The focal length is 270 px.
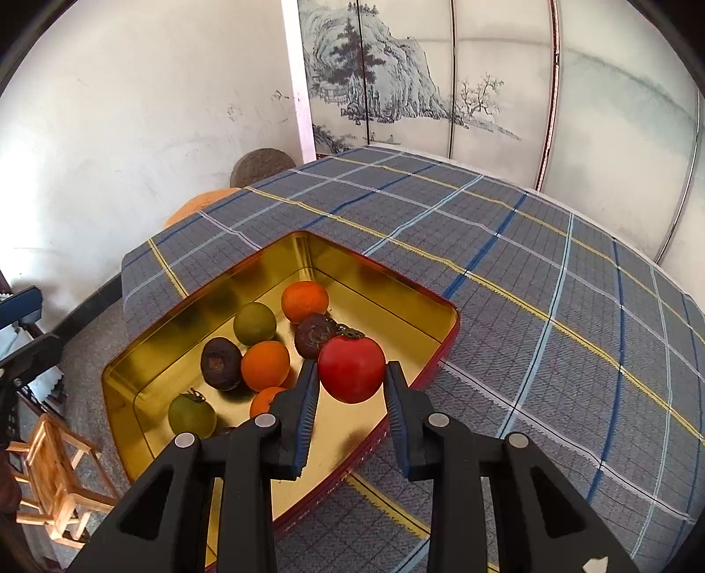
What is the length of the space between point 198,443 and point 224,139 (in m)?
1.712

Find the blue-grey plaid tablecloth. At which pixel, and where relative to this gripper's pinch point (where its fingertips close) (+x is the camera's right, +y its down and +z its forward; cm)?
[551,287], offset (22.7, -5.0, 11.8)

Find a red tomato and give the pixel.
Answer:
[351,368]

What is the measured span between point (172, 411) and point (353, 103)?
1.558 meters

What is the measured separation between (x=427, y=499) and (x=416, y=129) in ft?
4.386

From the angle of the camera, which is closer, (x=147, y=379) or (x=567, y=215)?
(x=147, y=379)

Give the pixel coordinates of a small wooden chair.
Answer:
(53, 476)

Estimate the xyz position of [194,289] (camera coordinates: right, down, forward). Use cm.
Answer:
(-18.2, -1.2, 28.0)

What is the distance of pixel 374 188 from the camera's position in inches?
16.87

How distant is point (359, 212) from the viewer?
369mm

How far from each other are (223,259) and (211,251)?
0.099 feet

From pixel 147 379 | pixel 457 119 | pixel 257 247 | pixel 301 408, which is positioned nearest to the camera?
pixel 301 408

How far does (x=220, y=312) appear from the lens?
0.229m

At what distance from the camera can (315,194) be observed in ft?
1.404

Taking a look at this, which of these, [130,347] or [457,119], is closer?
[130,347]

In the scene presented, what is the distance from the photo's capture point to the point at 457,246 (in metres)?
0.302

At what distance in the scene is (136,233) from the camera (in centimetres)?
117.8

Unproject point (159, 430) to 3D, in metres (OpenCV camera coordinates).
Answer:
(-0.160, 0.109, 0.164)

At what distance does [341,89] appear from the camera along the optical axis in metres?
1.174

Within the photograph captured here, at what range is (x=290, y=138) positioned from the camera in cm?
156.5
